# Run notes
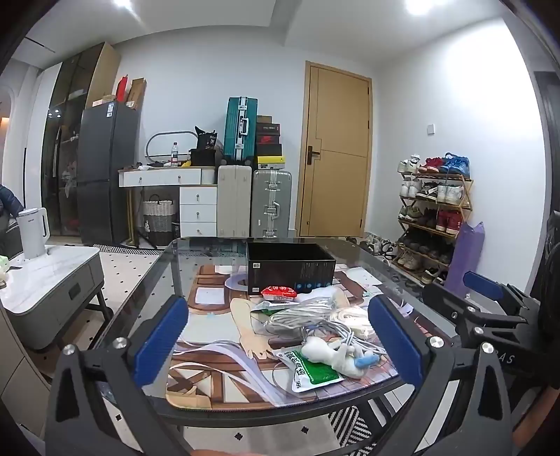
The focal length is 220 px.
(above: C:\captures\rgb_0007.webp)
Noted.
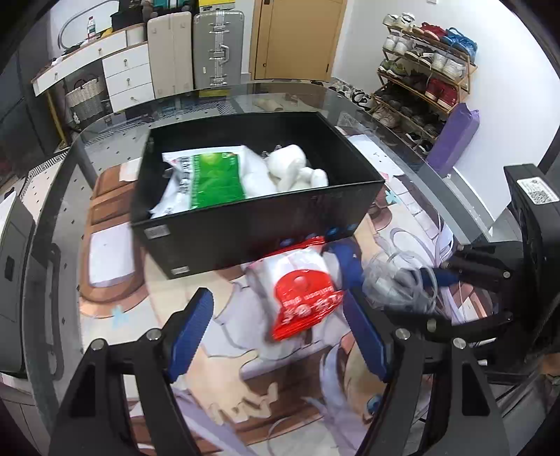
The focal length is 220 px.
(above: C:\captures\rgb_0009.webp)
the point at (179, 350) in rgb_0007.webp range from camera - 0.236 m
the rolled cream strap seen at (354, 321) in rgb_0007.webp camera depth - 0.308 m
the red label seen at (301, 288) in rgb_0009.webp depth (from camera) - 0.145 m
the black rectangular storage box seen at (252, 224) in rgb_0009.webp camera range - 0.135 m
